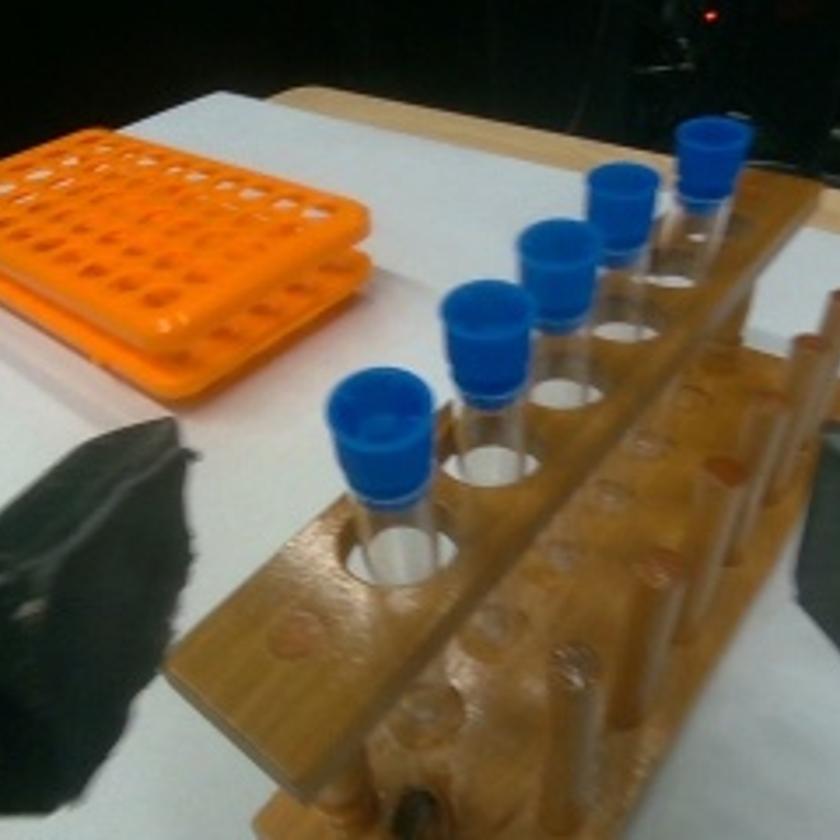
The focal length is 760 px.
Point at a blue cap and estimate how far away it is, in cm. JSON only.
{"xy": [484, 306], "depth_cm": 13.3}
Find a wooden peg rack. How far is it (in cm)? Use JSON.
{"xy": [614, 551], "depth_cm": 22.7}
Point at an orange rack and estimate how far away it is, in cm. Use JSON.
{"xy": [166, 253], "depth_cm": 33.2}
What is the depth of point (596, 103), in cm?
155.8
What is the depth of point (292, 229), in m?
0.34
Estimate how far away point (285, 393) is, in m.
0.33
